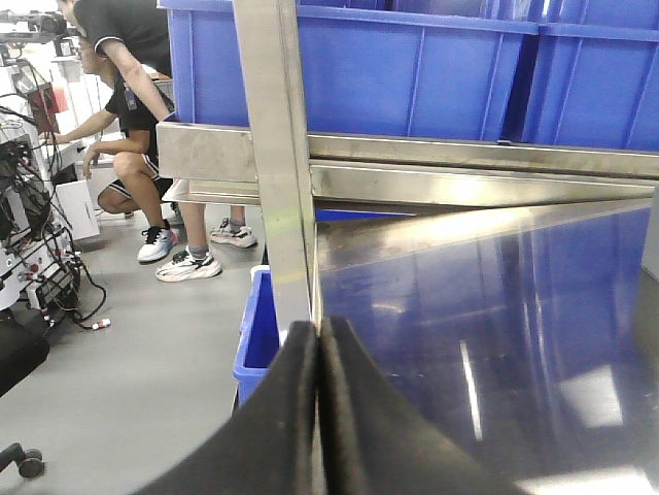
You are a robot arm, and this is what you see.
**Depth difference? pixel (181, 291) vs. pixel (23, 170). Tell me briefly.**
Roughly 0.32m.

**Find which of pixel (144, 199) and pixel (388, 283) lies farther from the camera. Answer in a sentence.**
It would be pixel (144, 199).

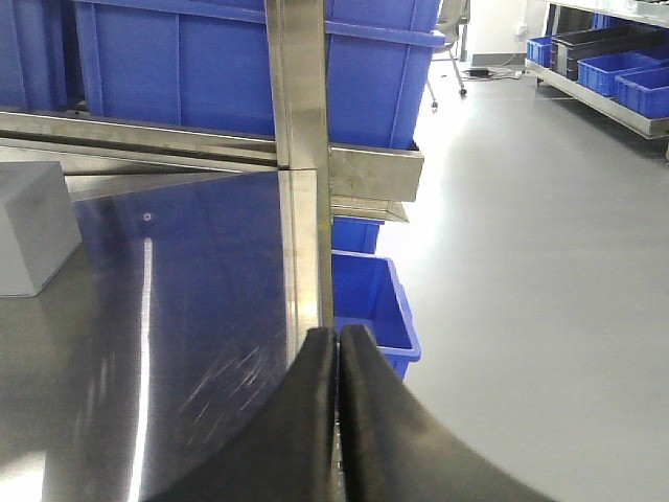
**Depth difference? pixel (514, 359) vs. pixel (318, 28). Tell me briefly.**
Roughly 0.87m.

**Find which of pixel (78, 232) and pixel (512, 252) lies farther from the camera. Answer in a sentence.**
It would be pixel (512, 252).

